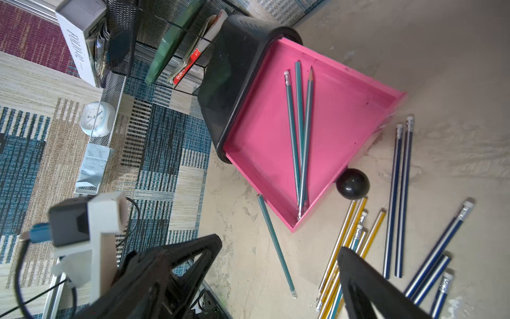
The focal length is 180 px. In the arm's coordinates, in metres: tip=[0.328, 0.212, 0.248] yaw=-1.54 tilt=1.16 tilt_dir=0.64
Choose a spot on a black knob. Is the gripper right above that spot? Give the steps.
Black knob: at (353, 184)
Spot straight below the gripper: (400, 247)
Offset right in the image ≈ 0.006 m, after correcting for the viewing angle (in raw pixels, the point is left of the landing spot)
Offset up in the image ≈ 0.057 m
Image right, in the arm's axes = (cos(yaw), sin(yaw)) = (cos(-1.54), sin(-1.54)) = (0.031, -1.000)
Image up, in the arm's axes = (-sin(yaw), cos(yaw)) = (1.000, 0.031)
Move = offset right * image right + offset up * image up = 0.006 * (0.031, -1.000) + 0.057 * (1.000, 0.031) = (0.057, -0.004) m
Goal = tip + move = (0.328, 0.212) + (0.057, -0.004) = (0.385, 0.208) m
Length of the move = sqrt(0.057^2 + (-0.004)^2) = 0.057 m
Lined up (within 0.02 m)? 0.057 >= 0.02, so no
